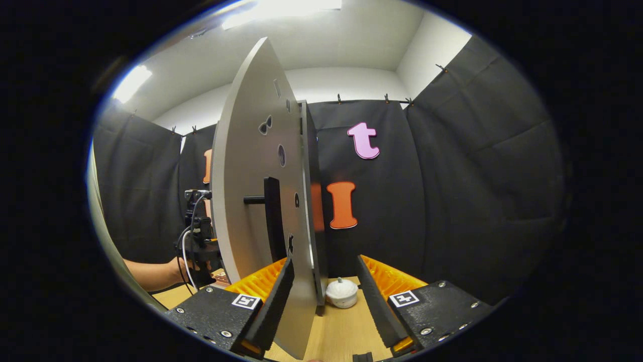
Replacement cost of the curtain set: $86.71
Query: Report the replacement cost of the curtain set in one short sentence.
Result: The replacement cost of the curtain set is $86.71.
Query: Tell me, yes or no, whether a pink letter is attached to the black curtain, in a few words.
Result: Yes, a pink letter t.
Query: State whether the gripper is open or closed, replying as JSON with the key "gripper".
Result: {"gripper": "open"}
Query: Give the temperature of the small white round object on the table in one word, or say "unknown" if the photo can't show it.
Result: Unknown
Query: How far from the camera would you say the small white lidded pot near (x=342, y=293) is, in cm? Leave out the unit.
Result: 40.1
